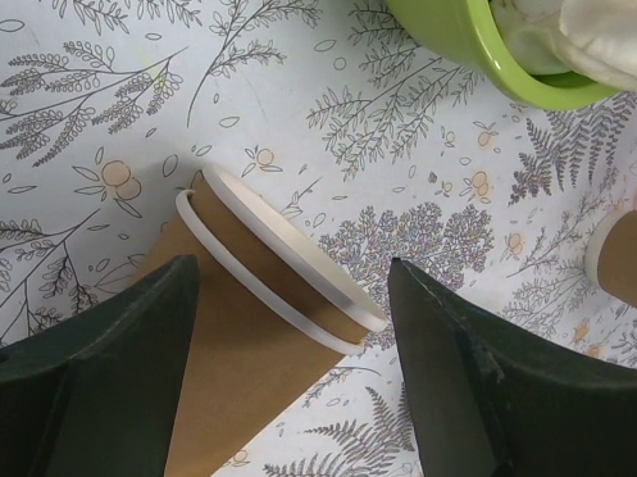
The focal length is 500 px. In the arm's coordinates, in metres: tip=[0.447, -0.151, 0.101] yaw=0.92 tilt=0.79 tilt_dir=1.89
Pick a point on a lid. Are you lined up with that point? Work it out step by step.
Lid: pixel (265, 230)
Going straight down, the gripper lands at: (292, 269)
Error right in the image ~ -0.005 m
Error up in the image ~ 0.011 m
Image right, in the arm's axes = (cos(yaw), sin(yaw)) = (cos(0.92), sin(0.92)) = (0.606, 0.796)
Image up, in the arm's axes = (-sin(yaw), cos(yaw)) = (-0.796, 0.606)
Move = error right * image right + error up * image up = -0.005 * (0.606, 0.796) + 0.011 * (-0.796, 0.606) = (-0.012, 0.003) m
New position = tip + move = (0.447, -0.151) + (-0.012, 0.003) = (0.435, -0.148) m
Distance to move = sqrt((-0.012)**2 + 0.003**2) = 0.012 m
Lined up (within 0.02 m)? 0.012 < 0.02, so yes
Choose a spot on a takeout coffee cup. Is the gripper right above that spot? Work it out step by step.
Takeout coffee cup: pixel (280, 312)
Going straight down, the gripper lands at: (292, 269)
Error right in the image ~ -0.005 m
Error up in the image ~ -0.011 m
Image right, in the arm's axes = (cos(yaw), sin(yaw)) = (cos(0.92), sin(0.92)) = (0.606, 0.796)
Image up, in the arm's axes = (-sin(yaw), cos(yaw)) = (-0.796, 0.606)
Move = error right * image right + error up * image up = -0.005 * (0.606, 0.796) + (-0.011) * (-0.796, 0.606) = (0.006, -0.011) m
New position = tip + move = (0.447, -0.151) + (0.006, -0.011) = (0.453, -0.162) m
Distance to move = sqrt(0.006**2 + (-0.011)**2) = 0.013 m
Lined up (within 0.02 m)? 0.013 < 0.02, so yes
